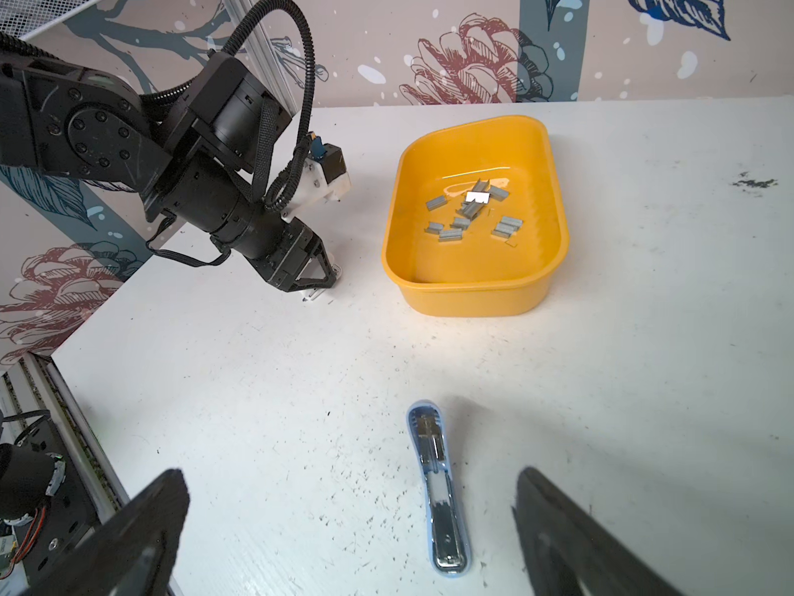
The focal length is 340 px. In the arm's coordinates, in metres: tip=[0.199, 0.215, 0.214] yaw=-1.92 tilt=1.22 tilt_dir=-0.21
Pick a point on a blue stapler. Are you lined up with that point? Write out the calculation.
Blue stapler: pixel (440, 489)
Where the gripper would land if lowered vertically: (445, 558)
Offset right in the image ≈ 0.003 m
Offset up in the image ≈ 0.041 m
Image right, in the arm's axes = (cos(yaw), sin(yaw)) = (cos(-1.92), sin(-1.92)) = (-0.342, -0.940)
Image up, in the arm's axes = (-sin(yaw), cos(yaw)) = (0.940, -0.342)
Move = offset right · image right + offset up · image up = 0.003 · (-0.342, -0.940) + 0.041 · (0.940, -0.342) = (0.038, -0.017) m
New position = tip + move = (0.199, 0.215) + (0.038, -0.017) = (0.237, 0.198) m
Length of the move = √(0.038² + (-0.017)²) = 0.042 m
Lined up (within 0.02 m)? 0.042 ≥ 0.02, so no
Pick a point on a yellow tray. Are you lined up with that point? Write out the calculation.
Yellow tray: pixel (469, 302)
Where the gripper would land if lowered vertically: (445, 558)
Offset right in the image ≈ 0.060 m
Offset up in the image ≈ 0.172 m
Image right, in the arm's axes = (cos(yaw), sin(yaw)) = (cos(-1.92), sin(-1.92)) = (-0.342, -0.940)
Image up, in the arm's axes = (-sin(yaw), cos(yaw)) = (0.940, -0.342)
Move = offset right · image right + offset up · image up = 0.060 · (-0.342, -0.940) + 0.172 · (0.940, -0.342) = (0.141, -0.115) m
New position = tip + move = (0.199, 0.215) + (0.141, -0.115) = (0.340, 0.100) m
Length of the move = √(0.141² + (-0.115)²) = 0.182 m
Lined up (within 0.02 m)? 0.182 ≥ 0.02, so no
